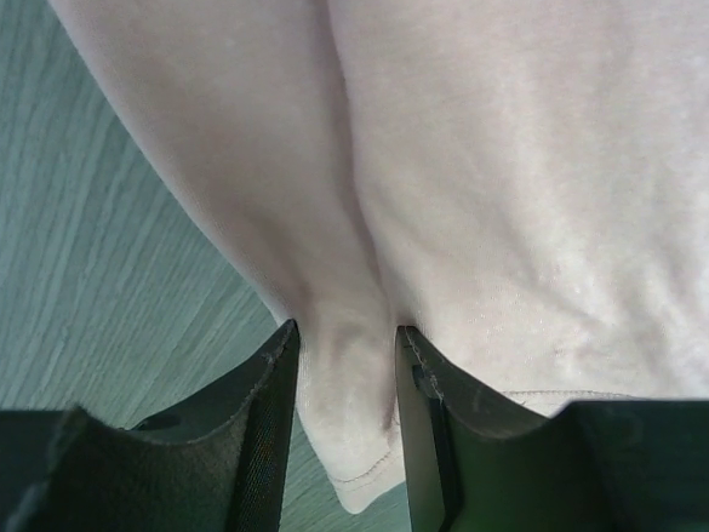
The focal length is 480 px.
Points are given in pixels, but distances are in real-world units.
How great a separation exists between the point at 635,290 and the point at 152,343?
0.17 metres

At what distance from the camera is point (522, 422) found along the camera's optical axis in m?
0.07

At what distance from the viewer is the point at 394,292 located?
0.15 m

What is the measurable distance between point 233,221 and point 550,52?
9.5 cm

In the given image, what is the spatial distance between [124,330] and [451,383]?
0.13 m

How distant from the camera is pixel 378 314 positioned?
0.16m

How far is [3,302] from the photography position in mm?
171

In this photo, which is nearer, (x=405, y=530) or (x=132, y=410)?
(x=132, y=410)

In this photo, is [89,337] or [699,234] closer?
[699,234]

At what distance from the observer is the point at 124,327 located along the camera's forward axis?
175mm

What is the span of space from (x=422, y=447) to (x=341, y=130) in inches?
3.11

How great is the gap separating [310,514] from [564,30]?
25.3 centimetres

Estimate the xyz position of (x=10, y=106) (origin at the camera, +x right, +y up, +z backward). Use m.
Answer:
(-0.090, 0.042, -0.125)

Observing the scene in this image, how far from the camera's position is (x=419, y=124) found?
0.393 feet

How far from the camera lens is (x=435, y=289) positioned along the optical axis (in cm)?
14.7

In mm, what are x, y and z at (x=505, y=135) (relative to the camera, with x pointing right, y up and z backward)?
(38, 33, -119)

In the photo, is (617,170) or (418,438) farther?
(617,170)

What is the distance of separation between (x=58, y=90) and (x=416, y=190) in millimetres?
96

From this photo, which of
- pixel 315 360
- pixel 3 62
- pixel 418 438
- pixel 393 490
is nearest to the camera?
pixel 418 438

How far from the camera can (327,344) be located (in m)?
0.17

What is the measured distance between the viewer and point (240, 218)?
0.464 feet

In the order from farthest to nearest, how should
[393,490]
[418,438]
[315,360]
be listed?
[393,490] > [315,360] > [418,438]

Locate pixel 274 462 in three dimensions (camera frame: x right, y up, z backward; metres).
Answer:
(-0.016, -0.040, -0.097)
